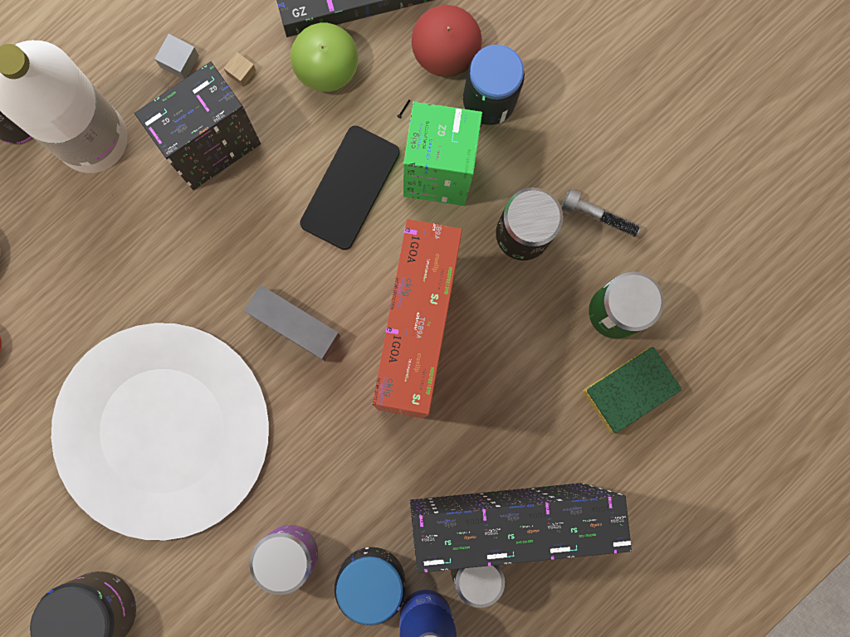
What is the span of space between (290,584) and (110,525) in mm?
250

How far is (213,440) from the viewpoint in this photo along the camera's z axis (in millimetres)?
1444

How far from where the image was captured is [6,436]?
1.444m

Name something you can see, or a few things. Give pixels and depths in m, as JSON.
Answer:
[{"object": "box", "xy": [199, 126], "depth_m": 1.306}]

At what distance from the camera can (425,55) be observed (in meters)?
1.434

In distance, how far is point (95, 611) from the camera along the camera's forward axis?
51.04 inches

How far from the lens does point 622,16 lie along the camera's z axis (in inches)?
59.28

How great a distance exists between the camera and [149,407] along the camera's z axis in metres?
1.446

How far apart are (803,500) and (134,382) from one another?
804 millimetres

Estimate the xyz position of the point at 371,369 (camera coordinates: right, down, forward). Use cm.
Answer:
(-6.4, 6.1, 146.0)

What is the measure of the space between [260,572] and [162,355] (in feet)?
0.971

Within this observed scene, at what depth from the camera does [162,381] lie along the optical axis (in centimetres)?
144.9

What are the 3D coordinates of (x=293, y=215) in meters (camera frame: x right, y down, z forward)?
(-0.158, -0.124, 1.475)

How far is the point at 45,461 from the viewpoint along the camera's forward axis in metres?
1.442

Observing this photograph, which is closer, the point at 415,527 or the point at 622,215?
the point at 415,527

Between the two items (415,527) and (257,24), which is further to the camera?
(257,24)

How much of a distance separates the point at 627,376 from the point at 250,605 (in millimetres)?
515
